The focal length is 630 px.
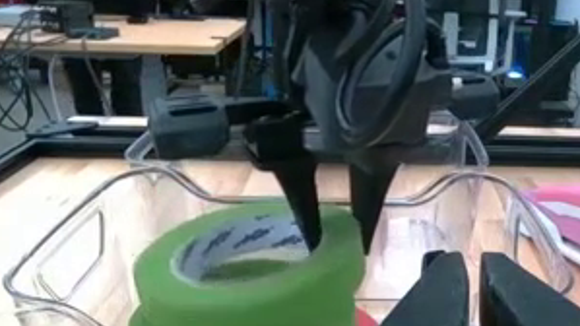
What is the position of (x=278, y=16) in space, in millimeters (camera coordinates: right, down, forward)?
(-4, -69, 304)

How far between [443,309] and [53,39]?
226.2 cm

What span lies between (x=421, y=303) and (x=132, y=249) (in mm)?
376

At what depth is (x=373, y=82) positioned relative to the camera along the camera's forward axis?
26.5 centimetres

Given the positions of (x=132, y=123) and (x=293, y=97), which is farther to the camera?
(x=132, y=123)

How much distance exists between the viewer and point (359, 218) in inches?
14.04

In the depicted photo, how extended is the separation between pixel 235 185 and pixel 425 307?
62.0 centimetres

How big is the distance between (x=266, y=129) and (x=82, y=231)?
134 mm

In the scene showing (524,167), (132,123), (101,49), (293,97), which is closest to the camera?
(293,97)

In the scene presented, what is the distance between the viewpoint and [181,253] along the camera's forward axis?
14.24 inches

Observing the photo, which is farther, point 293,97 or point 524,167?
point 524,167

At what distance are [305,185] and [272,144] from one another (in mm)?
31

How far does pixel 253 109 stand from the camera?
32.2 cm

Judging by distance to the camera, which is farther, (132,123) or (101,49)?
(101,49)

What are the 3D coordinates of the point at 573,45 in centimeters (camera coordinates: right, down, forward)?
(34.3, -14.4, 71.7)

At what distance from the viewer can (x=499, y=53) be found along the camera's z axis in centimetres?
373.0

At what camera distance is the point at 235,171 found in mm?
735

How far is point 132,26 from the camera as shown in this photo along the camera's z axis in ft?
8.085

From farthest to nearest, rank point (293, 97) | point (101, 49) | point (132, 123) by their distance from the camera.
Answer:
1. point (101, 49)
2. point (132, 123)
3. point (293, 97)

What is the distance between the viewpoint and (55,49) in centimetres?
211.6

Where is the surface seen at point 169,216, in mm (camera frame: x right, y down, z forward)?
(-82, 38, 468)

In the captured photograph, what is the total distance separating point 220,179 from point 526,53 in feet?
12.068

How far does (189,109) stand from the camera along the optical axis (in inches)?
11.94
